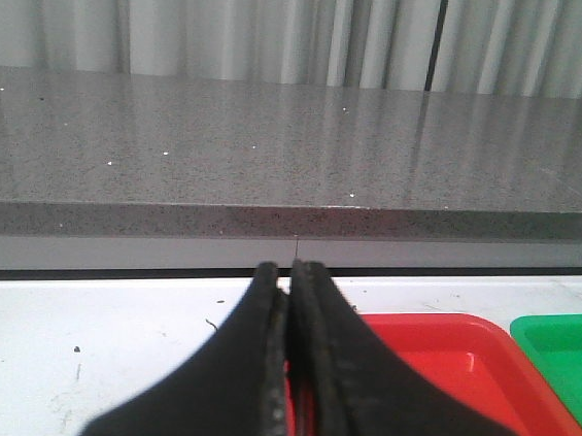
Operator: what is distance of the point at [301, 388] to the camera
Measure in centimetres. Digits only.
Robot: 9.8
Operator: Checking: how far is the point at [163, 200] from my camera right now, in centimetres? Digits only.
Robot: 55.2
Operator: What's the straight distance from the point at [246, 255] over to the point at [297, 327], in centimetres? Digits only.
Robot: 49.5
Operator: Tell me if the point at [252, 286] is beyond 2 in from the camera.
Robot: Yes.
